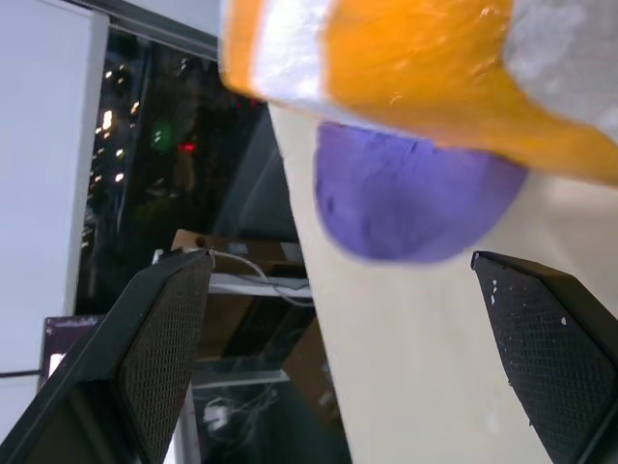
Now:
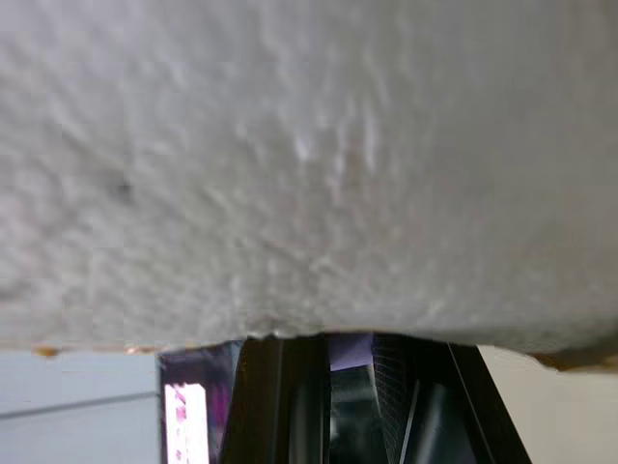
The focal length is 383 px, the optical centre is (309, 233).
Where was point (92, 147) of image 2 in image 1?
out of view
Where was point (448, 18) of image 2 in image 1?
out of view
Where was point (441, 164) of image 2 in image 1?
out of view
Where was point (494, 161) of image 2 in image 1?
out of view
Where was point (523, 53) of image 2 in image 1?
out of view
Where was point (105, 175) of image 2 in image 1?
out of view
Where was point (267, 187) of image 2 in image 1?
out of view
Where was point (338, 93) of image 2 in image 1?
out of view
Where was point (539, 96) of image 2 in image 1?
out of view
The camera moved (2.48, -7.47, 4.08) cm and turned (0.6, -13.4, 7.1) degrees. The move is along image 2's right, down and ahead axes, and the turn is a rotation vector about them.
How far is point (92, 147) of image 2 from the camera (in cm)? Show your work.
Same point in image 1: out of view, so can't triangulate
Estimated depth ≈ 4.3 cm
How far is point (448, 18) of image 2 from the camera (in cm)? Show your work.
Same point in image 1: out of view, so can't triangulate
Estimated depth ≈ 3.8 cm
